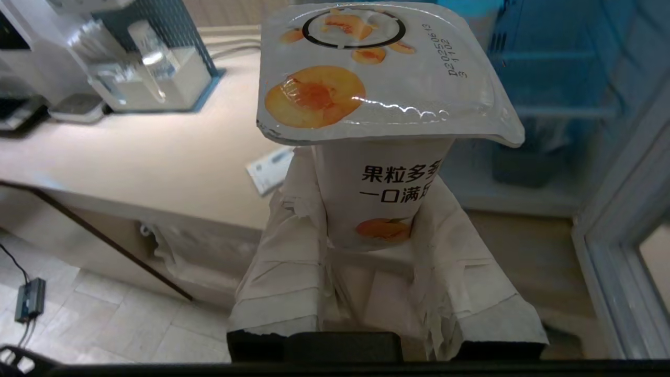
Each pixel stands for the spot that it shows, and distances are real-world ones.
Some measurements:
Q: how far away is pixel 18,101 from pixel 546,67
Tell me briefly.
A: It comes to 138.6 cm.
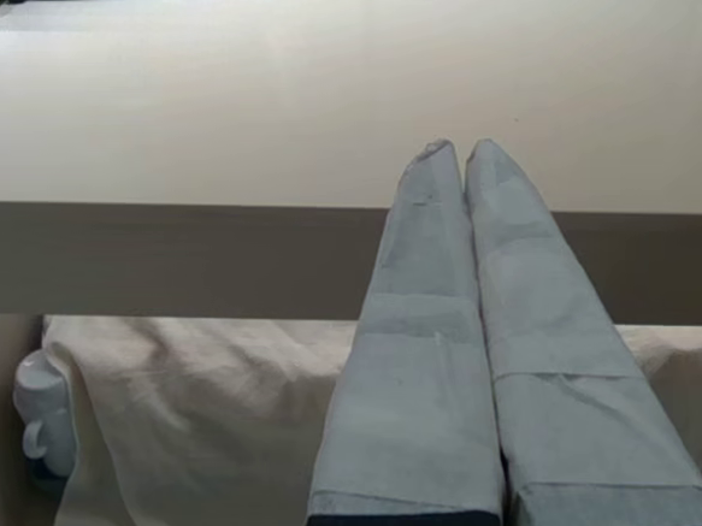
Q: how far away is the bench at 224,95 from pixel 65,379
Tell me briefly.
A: It comes to 38.1 cm.
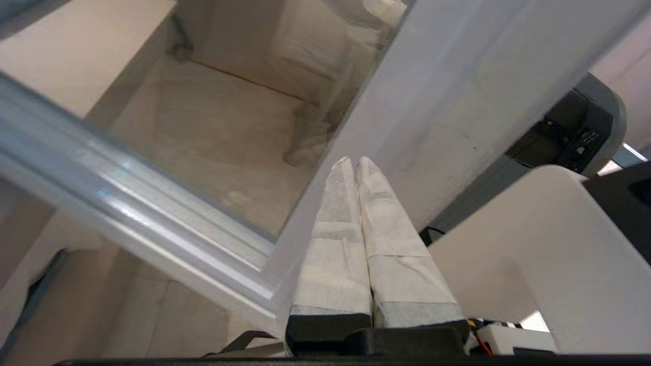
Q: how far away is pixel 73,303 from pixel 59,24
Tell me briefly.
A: It comes to 53.3 cm.
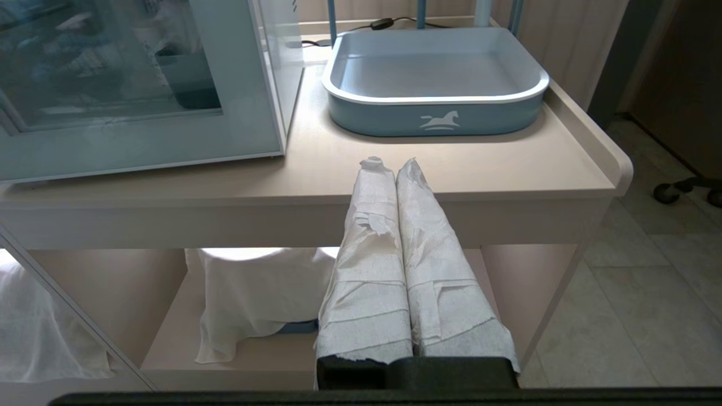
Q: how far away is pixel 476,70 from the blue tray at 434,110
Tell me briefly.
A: It comes to 27.7 cm.
